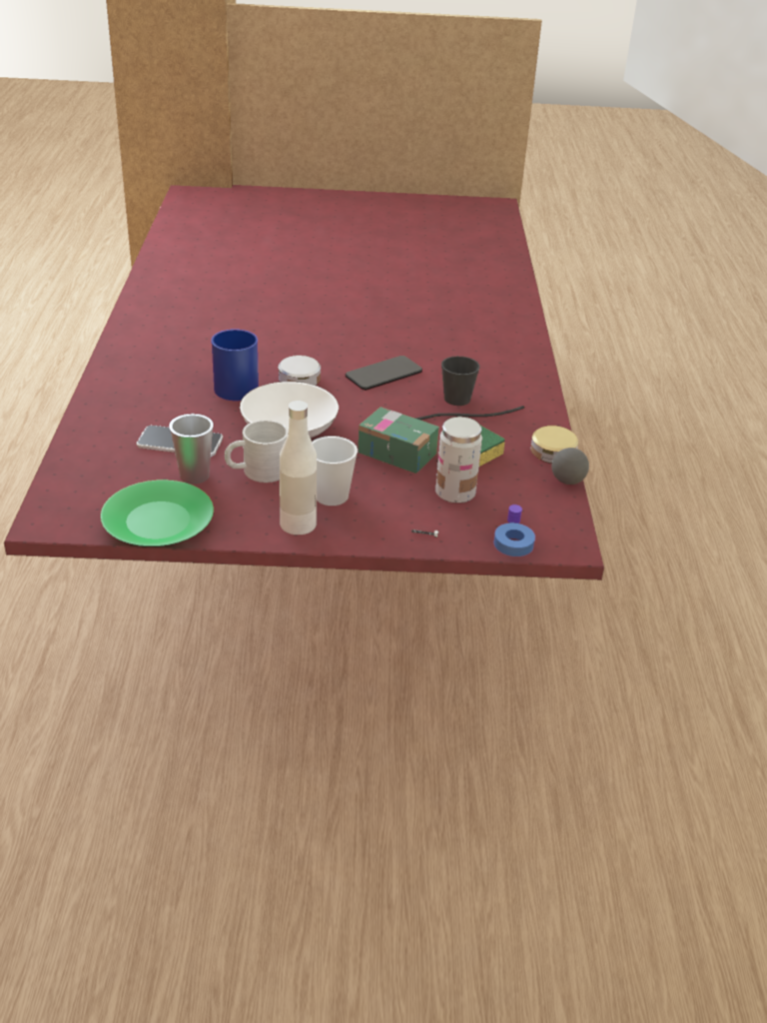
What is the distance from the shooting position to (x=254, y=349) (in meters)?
2.140

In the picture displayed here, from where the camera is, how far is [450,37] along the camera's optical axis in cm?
289.4

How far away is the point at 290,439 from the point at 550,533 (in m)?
0.473

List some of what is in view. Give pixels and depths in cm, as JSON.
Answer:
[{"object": "box", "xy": [397, 440], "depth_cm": 198.5}, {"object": "mug", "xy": [235, 364], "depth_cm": 213.2}]

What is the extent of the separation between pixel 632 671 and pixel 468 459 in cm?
86.2

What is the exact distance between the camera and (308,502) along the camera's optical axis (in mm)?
1810

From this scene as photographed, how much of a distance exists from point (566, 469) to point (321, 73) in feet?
5.102

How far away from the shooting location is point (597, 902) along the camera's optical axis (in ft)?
6.565

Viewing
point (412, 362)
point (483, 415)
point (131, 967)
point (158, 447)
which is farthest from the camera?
point (412, 362)

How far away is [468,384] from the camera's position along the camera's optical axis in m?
2.170

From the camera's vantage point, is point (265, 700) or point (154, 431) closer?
point (154, 431)

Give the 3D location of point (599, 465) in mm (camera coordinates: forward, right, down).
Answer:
(3161, 617, -132)

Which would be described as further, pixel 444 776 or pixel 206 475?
pixel 444 776

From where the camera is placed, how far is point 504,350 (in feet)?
7.885

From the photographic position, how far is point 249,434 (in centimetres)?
197.0

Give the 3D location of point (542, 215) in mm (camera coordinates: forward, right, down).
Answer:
(4693, 674, -1254)

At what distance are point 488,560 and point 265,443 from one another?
0.439 metres

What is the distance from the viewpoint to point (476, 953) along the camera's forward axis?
1.909 meters
